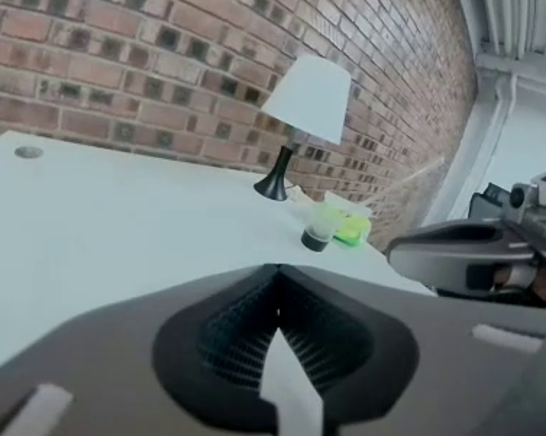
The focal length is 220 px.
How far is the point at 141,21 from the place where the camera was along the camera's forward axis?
0.294 metres

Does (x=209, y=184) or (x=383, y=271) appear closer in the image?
(x=383, y=271)

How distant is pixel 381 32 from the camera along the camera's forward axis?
24.89 inches

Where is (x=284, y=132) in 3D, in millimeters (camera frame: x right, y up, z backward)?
(39, 280, -681)

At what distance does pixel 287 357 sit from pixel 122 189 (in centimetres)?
35.4

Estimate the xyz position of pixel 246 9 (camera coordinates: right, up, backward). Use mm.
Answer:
(-68, 508, -379)

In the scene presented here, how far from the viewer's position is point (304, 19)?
46.4 centimetres

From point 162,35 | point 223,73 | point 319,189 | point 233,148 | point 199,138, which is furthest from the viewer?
point 319,189

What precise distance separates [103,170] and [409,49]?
1.348 meters

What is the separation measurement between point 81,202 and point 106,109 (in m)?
0.256

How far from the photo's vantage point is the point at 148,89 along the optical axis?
1.303ft

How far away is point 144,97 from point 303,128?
37.4cm

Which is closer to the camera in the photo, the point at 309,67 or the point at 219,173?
the point at 309,67

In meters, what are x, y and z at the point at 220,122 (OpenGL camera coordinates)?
(-0.145, 0.255, -0.544)

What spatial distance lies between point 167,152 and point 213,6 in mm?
387

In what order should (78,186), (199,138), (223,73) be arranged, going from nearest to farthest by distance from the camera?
(78,186), (223,73), (199,138)

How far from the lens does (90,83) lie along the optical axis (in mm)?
323

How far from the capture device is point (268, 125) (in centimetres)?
63.0

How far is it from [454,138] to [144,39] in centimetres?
305.2

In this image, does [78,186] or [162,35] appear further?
[162,35]

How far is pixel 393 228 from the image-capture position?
6.617ft

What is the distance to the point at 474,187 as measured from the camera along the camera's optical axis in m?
2.163

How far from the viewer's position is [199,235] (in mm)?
339
